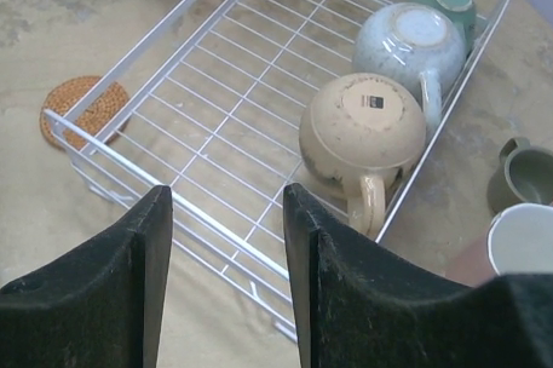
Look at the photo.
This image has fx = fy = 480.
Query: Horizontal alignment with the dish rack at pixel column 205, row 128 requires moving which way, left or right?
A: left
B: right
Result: A: left
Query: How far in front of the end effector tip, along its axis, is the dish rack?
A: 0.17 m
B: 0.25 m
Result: B: 0.25 m
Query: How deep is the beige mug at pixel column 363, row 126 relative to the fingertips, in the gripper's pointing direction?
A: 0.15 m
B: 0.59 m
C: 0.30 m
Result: A: 0.15 m
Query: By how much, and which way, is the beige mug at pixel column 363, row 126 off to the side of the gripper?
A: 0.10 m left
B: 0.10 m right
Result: B: 0.10 m right
